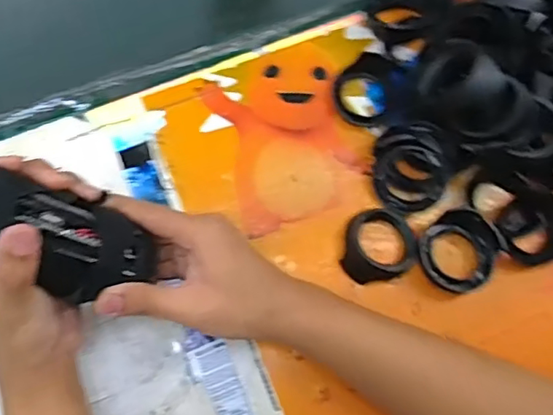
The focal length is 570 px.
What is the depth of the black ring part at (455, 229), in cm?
47.0
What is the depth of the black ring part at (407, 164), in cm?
48.5
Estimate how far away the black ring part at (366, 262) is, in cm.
47.9
